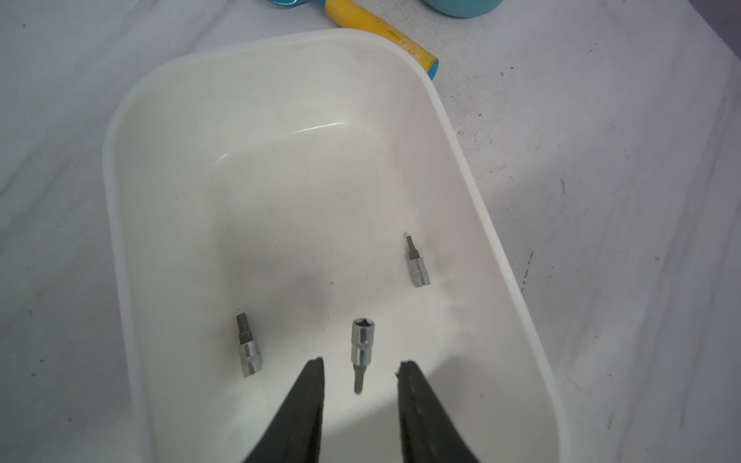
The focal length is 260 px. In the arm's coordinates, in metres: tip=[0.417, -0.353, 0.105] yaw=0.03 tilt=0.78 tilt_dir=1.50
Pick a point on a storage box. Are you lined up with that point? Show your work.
Storage box: at (110, 200)
Spot straight below the gripper: (353, 348)
Gap right in the picture ~ -0.109 m
Gap up in the picture ~ 0.064 m
Picture right, in the arm's axes = (cos(yaw), sin(yaw)) = (cos(0.03), sin(0.03)) = (1.000, 0.030)
Picture up, in the arm's axes = (-sin(yaw), cos(yaw)) = (-0.030, 1.000)
Move = gap right * picture right + gap up * picture up = -0.109 * (1.000, 0.030) + 0.064 * (-0.030, 1.000) = (-0.111, 0.061) m
New position = tip + move = (0.417, -0.353) + (-0.111, 0.061) = (0.306, -0.292) m
Distance to move = sqrt((-0.111)**2 + 0.061**2) = 0.127 m
Lined up (within 0.02 m)? 0.127 >= 0.02, so no
